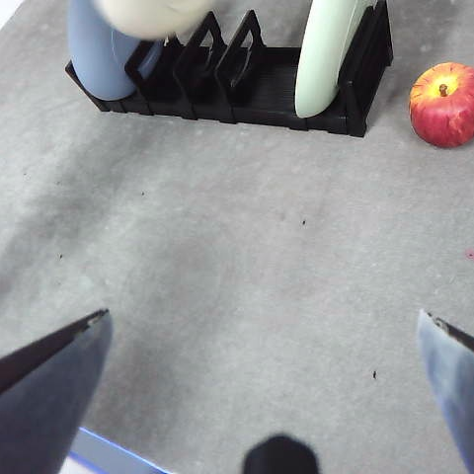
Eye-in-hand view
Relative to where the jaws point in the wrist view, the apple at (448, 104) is 38 millimetres up.
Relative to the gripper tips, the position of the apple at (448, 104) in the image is higher.
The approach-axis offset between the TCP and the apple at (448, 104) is 296 millimetres.
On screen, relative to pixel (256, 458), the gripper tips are higher.
